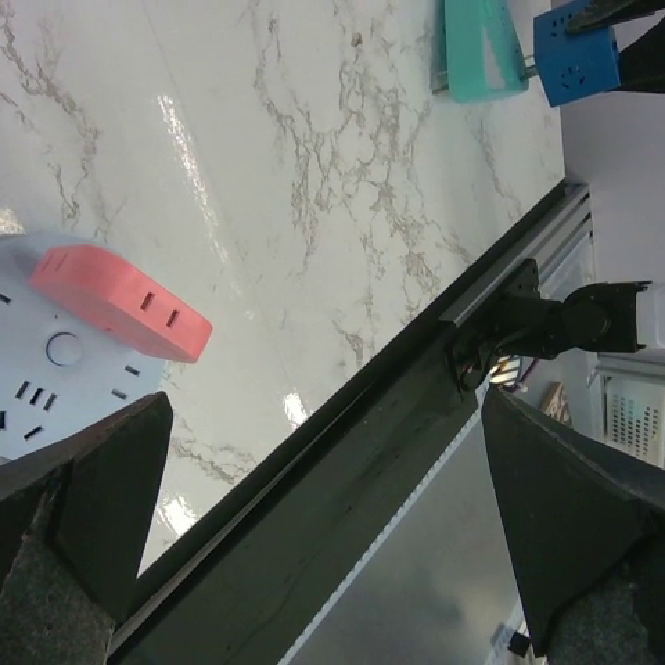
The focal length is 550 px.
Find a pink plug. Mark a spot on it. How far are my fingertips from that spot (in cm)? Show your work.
Where the fingertips would meet: at (324, 402), depth: about 14.9 cm
Pink plug: at (96, 284), depth: about 19.0 cm
Forward = object depth - fingertip depth = 19.0 - 14.9 = 4.1 cm
Right of the fingertips: about -8.1 cm
Down from the fingertips: about -3.6 cm
Distance = sqrt(forward^2 + right^2 + down^2) = sqrt(4.1^2 + (-8.1)^2 + (-3.6)^2) = 9.8 cm
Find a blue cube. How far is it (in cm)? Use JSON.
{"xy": [577, 65], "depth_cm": 45.6}
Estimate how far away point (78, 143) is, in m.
0.26
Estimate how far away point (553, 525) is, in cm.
10.1
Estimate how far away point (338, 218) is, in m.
0.40
